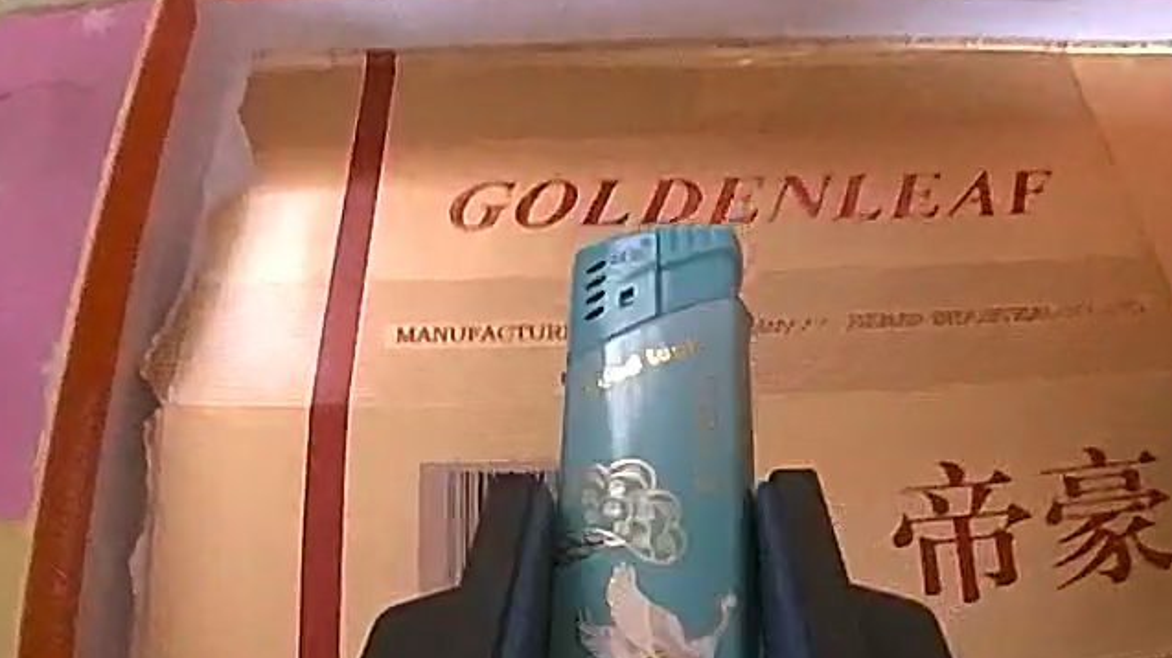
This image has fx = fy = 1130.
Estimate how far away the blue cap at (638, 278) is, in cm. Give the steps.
Actual span ~ 2.2 cm
Opposite edges: (570, 300), (739, 247)
Apparent span = sqrt((739 - 570)**2 + (300 - 247)**2) = 177 px
Depth = focal length * actual span / apparent span = 1130 * 2.2 / 177 = 14.0 cm
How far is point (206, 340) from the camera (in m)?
0.19
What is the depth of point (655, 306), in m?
0.14
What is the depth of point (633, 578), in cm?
11.4
